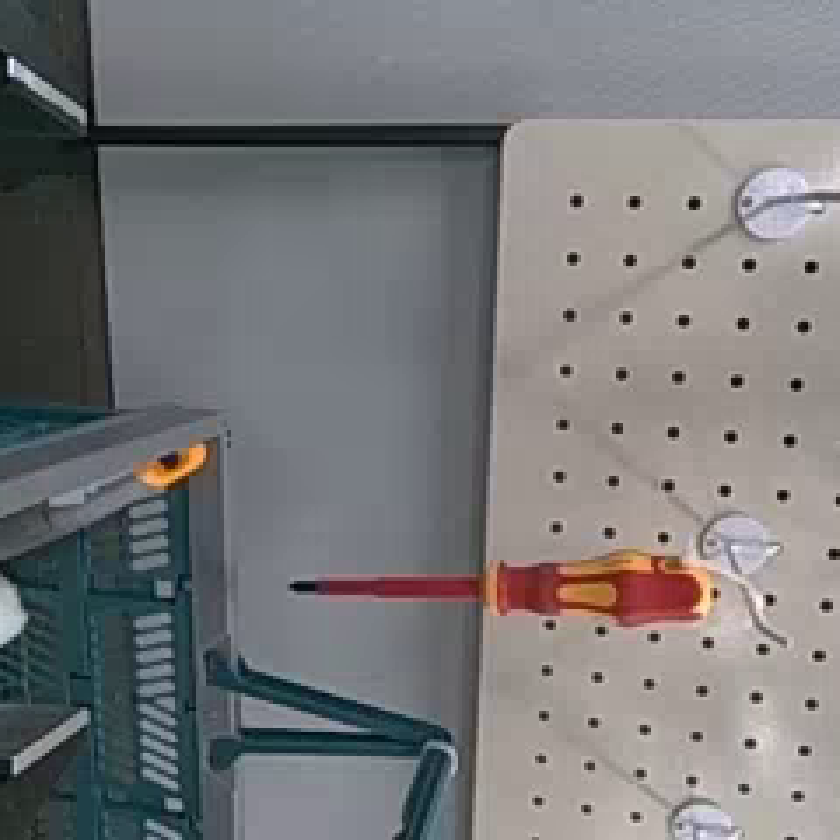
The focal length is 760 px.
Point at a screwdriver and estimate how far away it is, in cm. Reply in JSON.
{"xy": [631, 586], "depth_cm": 32.6}
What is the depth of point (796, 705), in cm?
41.3
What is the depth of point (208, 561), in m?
0.355
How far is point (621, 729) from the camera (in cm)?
43.6
